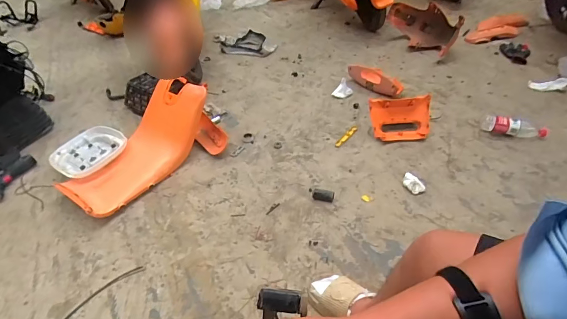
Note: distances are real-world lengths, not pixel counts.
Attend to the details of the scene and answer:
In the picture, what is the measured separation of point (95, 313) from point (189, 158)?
649 mm

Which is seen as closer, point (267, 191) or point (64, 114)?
point (267, 191)

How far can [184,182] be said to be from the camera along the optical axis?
1337 millimetres

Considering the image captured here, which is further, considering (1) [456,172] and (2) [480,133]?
(2) [480,133]

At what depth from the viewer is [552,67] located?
66.23 inches

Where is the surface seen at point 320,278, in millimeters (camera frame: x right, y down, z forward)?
(104, 334, 976)

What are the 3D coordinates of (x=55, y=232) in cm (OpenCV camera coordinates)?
(-79.6, 25.3, 121.0)

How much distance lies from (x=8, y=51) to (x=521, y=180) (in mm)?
2039

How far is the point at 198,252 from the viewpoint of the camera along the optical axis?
43.33 inches

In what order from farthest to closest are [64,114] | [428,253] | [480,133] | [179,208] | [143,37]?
1. [64,114]
2. [143,37]
3. [480,133]
4. [179,208]
5. [428,253]

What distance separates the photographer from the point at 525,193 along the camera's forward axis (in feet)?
3.744

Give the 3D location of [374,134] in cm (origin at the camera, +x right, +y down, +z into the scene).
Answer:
(37.1, -10.1, 141.5)

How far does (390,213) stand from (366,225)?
0.097 metres

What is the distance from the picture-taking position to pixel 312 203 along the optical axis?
1200mm

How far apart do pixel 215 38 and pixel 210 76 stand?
1.581 ft

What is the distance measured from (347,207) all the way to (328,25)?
1.562 metres

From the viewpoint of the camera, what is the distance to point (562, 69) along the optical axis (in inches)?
64.20

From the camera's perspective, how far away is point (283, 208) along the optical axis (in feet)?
3.935

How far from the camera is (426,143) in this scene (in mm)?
1375

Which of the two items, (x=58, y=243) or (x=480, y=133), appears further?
(x=480, y=133)

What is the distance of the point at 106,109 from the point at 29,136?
0.348m

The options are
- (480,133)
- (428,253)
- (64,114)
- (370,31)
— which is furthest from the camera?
(370,31)

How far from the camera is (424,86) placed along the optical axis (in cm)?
167.6
